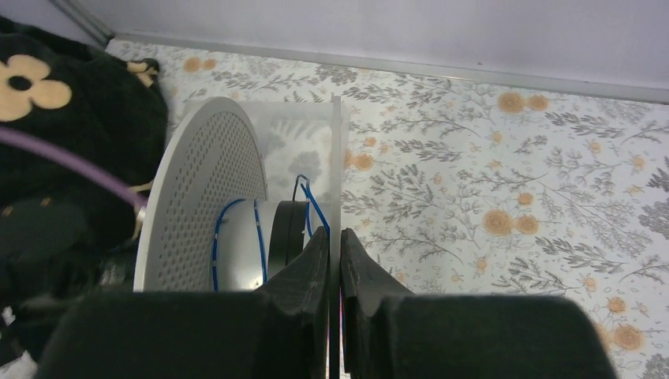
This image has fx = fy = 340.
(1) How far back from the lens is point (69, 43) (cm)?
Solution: 56.5 centimetres.
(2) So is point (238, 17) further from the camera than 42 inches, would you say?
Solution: No.
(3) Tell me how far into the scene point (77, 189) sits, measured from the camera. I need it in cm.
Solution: 48.5 centimetres.
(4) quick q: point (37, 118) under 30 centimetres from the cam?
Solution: No.
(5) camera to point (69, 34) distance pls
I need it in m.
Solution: 0.715 metres.
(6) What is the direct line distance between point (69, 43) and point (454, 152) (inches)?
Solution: 26.1 inches.
